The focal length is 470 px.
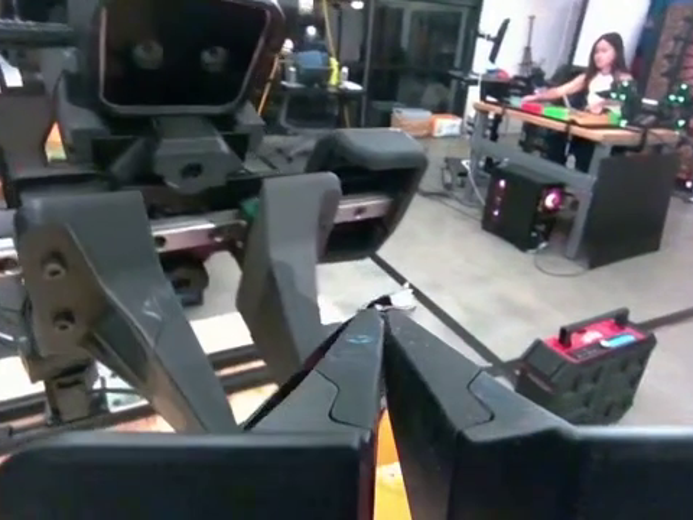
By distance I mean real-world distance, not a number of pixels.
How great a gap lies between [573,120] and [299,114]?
247.9cm

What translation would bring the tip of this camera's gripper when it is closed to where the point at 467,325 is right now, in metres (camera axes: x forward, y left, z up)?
(2.293, -0.604, -0.317)

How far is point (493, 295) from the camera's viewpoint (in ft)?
8.893

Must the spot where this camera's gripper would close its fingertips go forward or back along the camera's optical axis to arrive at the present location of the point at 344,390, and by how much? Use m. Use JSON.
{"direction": "back", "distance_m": 0.041}

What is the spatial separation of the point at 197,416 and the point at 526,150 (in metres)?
3.819

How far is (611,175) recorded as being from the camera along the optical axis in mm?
3023

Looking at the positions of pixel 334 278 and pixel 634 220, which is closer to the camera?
pixel 334 278

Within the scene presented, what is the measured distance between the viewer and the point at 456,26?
4.451 metres

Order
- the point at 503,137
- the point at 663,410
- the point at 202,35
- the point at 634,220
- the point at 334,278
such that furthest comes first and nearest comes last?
the point at 503,137 → the point at 634,220 → the point at 334,278 → the point at 663,410 → the point at 202,35

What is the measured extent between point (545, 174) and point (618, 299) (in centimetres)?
102.1

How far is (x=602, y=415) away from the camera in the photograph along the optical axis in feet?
5.700

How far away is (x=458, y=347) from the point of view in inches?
88.14

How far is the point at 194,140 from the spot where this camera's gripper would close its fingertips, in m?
0.087

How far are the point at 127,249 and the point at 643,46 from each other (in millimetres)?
4853

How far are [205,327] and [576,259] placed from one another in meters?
3.063

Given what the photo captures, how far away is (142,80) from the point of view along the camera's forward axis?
0.138 m

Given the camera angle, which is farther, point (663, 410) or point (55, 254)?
point (663, 410)

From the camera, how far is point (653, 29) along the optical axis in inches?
149.82

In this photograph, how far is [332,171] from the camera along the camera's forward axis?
0.181 meters

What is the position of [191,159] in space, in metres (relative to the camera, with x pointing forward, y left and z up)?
(0.145, 0.048, 0.031)

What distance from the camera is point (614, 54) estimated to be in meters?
3.184

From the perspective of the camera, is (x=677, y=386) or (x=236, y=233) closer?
(x=236, y=233)

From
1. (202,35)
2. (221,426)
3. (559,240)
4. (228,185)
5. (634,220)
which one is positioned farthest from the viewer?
(559,240)

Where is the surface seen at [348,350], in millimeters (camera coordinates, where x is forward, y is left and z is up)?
(83, 0, -16)

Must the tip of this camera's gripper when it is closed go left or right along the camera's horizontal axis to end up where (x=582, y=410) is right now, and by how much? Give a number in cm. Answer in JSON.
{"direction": "right", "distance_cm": 82.1}

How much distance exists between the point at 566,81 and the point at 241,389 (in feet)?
11.444

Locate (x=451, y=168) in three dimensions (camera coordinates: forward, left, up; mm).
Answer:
(4542, -1010, 886)
